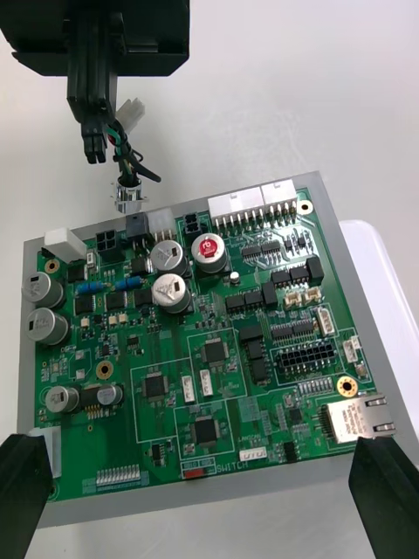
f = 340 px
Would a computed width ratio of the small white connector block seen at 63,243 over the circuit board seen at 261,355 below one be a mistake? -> No.
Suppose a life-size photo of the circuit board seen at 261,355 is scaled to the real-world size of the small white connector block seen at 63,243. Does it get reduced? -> Yes.
